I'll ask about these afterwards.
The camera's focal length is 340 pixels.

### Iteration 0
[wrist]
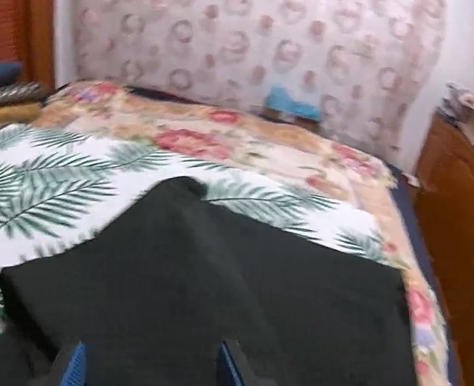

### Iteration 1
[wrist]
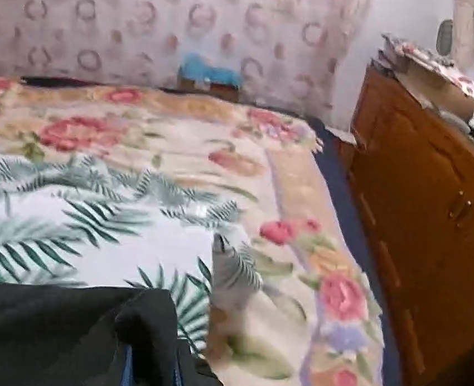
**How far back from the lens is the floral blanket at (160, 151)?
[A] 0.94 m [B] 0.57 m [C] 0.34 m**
[A]

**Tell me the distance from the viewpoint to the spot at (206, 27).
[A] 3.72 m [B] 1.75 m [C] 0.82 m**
[B]

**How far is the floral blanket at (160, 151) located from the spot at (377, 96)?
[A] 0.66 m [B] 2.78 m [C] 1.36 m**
[C]

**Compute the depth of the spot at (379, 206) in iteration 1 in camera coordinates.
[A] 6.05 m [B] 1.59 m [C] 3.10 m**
[B]

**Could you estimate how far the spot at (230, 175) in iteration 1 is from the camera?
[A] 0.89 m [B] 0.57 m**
[A]

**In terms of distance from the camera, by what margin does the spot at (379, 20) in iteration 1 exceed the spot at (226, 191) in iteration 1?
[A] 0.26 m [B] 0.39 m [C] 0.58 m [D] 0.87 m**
[D]

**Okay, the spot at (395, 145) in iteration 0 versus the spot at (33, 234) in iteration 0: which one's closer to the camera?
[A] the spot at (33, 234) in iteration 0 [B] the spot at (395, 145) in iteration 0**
[A]

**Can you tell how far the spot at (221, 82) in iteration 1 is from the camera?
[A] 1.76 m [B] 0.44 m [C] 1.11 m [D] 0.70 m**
[A]

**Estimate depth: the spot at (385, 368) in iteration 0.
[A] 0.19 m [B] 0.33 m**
[A]

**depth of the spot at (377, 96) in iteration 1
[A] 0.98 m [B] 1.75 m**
[B]

